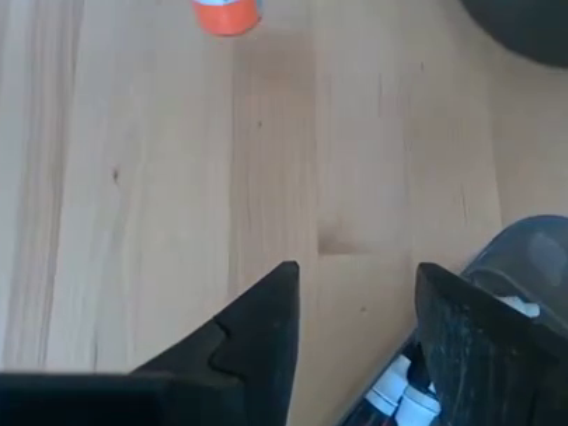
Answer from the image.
the dark translucent tray at [567, 276] vs the spot at pixel [478, 356] nearer: spot at pixel [478, 356]
the spot at pixel [159, 175] vs the spot at pixel [448, 363] nearer: spot at pixel [448, 363]
the spot at pixel [521, 117] vs the spot at pixel [291, 325] nearer: spot at pixel [291, 325]
the spot at pixel [335, 55] depth from viewpoint (inches): 10.1
depth to the spot at pixel [375, 88] (inches): 9.8
